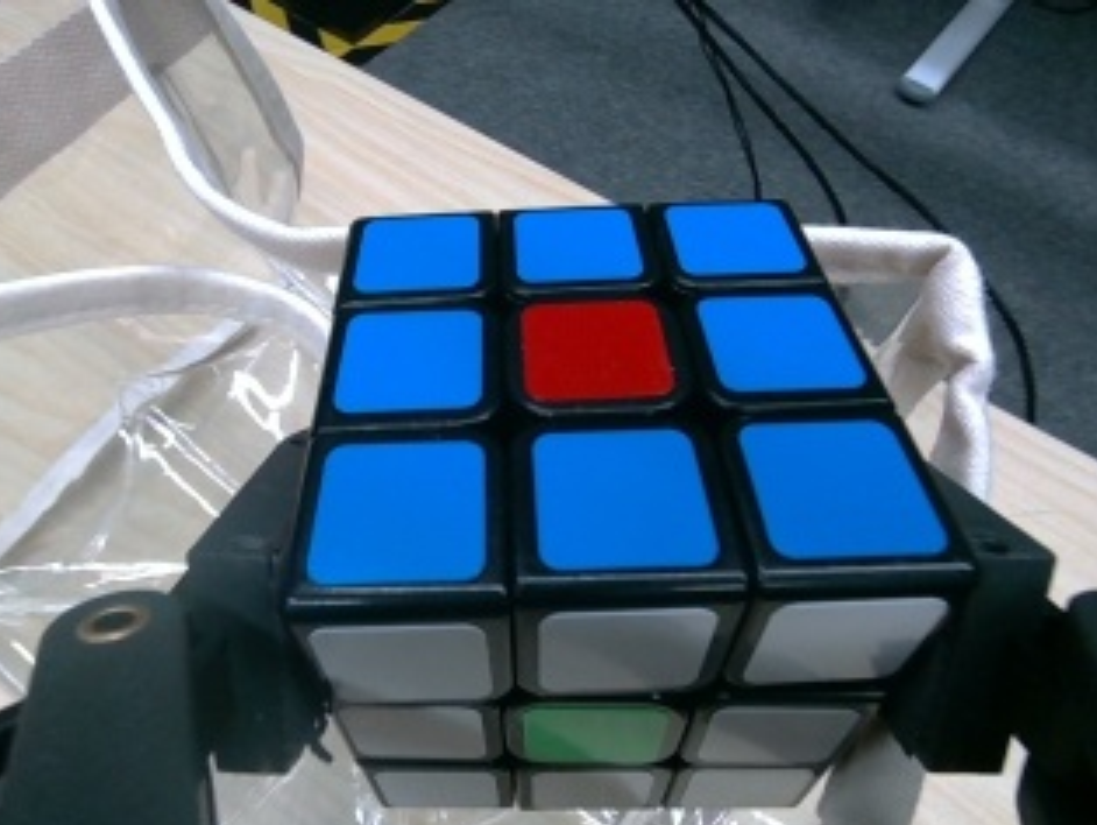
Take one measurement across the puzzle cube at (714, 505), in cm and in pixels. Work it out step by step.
Real span ≈ 5.9 cm
Edge pixels: (302, 505), (941, 505)
Span in pixels = 941 - 302 = 639 px
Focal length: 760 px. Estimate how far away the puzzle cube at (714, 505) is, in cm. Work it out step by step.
Depth = focal length * real span / span in pixels = 760 * 5.9 / 639 = 7.0 cm
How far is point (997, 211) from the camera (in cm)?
127.2
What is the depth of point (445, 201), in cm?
37.9
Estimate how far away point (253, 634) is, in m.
0.071
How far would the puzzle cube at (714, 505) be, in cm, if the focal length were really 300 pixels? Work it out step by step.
Depth = focal length * real span / span in pixels = 300 * 5.9 / 639 = 2.8 cm
